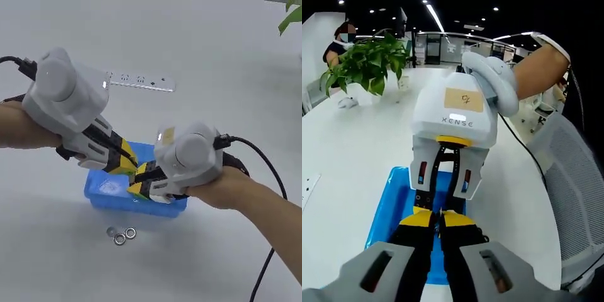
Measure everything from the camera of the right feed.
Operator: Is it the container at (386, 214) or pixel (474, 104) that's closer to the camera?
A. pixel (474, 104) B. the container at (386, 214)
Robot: A
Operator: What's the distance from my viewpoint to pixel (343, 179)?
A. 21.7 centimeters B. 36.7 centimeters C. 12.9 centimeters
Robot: A
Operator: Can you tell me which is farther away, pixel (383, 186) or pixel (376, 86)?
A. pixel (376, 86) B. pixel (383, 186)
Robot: A
